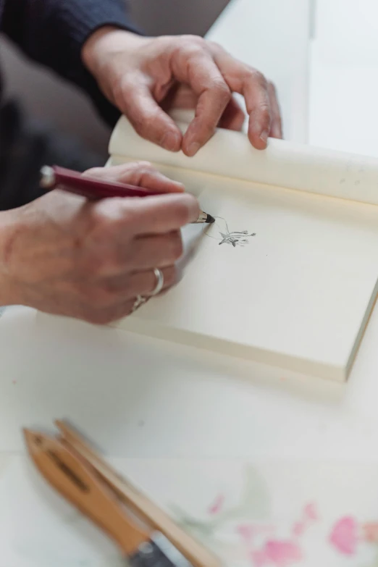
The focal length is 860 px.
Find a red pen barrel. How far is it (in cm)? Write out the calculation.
Position in the image: (90, 185)
Edge pixels: (43, 176), (163, 193)
Span in pixels = √((163 - 43)² + (193 - 176)²) = 121 px
True span ≈ 8.2 cm
Depth = focal length · true span / span in pixels = 860 · 8.2 / 121 = 58.3 cm
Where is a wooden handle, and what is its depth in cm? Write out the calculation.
Position in the image: (83, 490)
Edge pixels: (24, 431), (138, 547)
Span in pixels = √((138 - 24)² + (547 - 431)²) = 163 px
True span ≈ 10.6 cm
Depth = focal length · true span / span in pixels = 860 · 10.6 / 163 = 55.9 cm
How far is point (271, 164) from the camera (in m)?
0.70
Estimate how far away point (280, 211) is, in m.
0.68
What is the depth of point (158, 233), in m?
0.61
